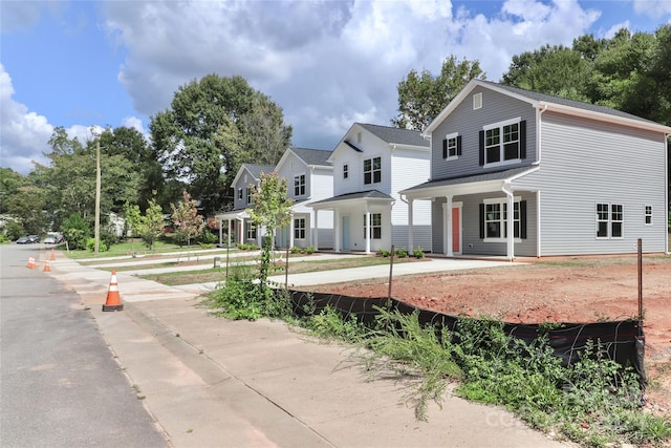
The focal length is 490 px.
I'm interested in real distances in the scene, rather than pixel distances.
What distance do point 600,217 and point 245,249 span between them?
2282cm

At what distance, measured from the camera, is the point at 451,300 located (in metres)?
9.02

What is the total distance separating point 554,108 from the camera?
19281 millimetres

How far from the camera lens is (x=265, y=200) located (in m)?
10.4

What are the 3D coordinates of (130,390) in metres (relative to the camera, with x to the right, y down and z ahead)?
(-2.29, 1.86, 5.48)

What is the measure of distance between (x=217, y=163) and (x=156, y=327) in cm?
4547

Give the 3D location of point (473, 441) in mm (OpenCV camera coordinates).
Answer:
(1033, 1626, 3676)

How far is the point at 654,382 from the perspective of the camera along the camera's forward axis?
175 inches

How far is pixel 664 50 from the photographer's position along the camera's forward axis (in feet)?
90.1

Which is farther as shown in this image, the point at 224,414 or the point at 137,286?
the point at 137,286

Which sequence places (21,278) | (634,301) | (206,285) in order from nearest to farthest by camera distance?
(634,301), (206,285), (21,278)

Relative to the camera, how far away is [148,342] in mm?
8039

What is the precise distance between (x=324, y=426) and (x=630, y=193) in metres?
22.6

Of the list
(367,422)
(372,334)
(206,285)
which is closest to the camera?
(367,422)

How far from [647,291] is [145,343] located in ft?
30.4

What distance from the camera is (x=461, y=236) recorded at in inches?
906

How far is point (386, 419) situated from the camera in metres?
4.22

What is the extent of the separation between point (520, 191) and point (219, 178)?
125ft

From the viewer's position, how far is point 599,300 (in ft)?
27.7

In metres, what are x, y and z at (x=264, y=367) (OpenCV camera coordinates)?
(-0.87, 1.76, 6.02)

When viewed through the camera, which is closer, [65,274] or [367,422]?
[367,422]

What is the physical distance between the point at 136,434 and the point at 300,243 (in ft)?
101

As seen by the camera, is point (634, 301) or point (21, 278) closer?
point (634, 301)
